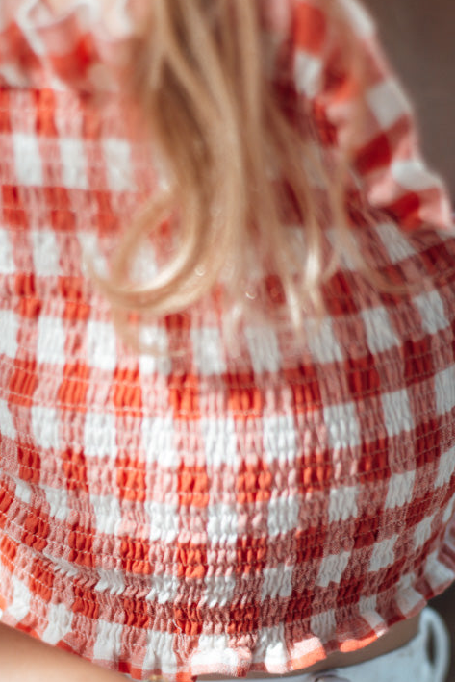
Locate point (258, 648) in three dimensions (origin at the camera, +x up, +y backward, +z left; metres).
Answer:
(-0.14, -0.60, -0.01)

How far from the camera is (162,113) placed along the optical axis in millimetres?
475

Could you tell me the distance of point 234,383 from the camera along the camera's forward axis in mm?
551

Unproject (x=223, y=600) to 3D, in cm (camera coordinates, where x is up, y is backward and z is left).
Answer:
(-12, -59, 0)

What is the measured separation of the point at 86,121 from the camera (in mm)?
511

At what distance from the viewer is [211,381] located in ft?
1.81

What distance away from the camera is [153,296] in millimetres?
513

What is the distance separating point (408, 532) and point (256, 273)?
164mm

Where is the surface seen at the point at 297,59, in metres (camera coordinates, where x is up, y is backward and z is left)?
(0.10, -0.47, -0.02)

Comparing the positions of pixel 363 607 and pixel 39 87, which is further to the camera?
pixel 363 607

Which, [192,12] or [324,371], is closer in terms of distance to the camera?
[192,12]

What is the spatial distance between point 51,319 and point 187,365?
6cm

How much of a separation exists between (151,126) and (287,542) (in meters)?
0.20

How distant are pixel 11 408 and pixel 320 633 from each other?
18cm

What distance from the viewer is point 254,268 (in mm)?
523

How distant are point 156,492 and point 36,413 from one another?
0.06 meters

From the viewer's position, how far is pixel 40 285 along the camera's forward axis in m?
0.56

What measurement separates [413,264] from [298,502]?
0.11 metres

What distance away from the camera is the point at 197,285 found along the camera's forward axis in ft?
1.67

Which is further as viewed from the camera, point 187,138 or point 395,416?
point 395,416

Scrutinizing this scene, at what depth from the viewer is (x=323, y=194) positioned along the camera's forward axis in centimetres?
51
